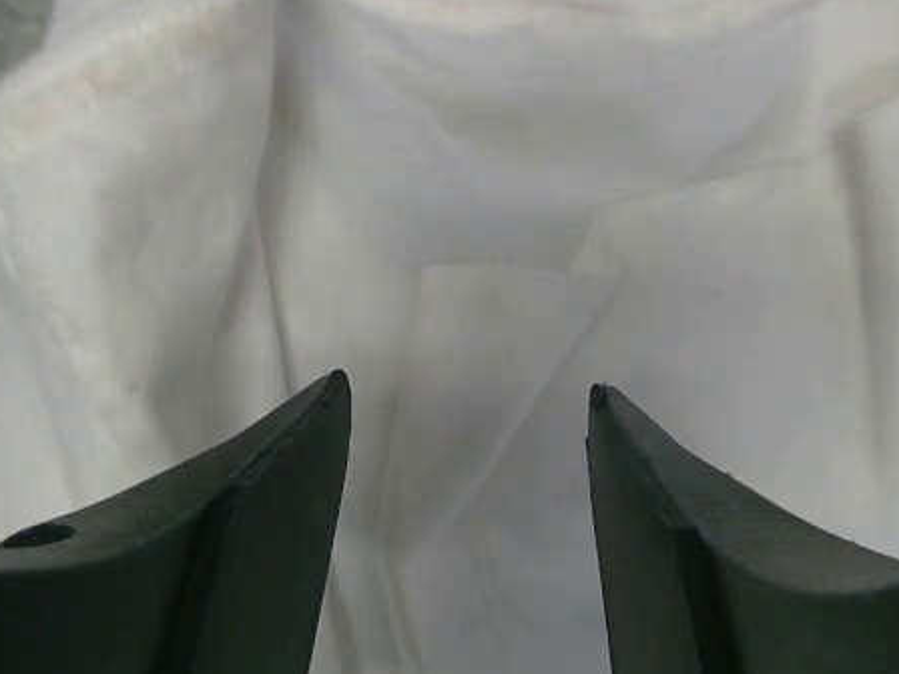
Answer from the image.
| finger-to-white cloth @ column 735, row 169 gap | 10.4 cm |
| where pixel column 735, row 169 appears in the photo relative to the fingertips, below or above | above |
